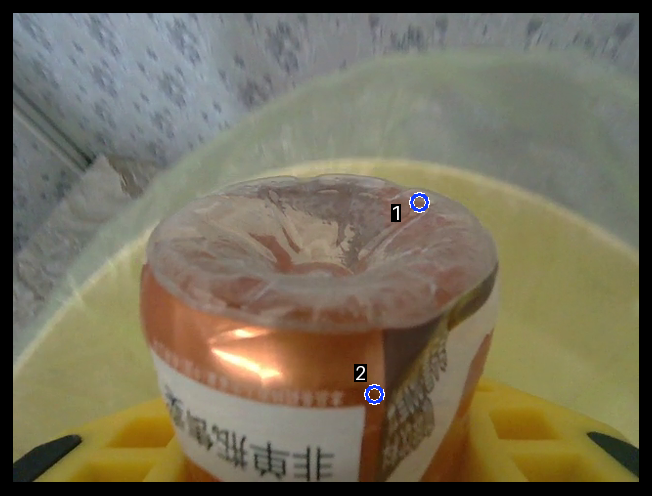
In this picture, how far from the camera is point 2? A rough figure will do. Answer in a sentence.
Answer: I'd say 46 millimetres.
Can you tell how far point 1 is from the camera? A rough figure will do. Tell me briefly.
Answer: Estimated at 85 millimetres.
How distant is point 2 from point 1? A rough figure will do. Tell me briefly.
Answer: Estimated: 50 millimetres.
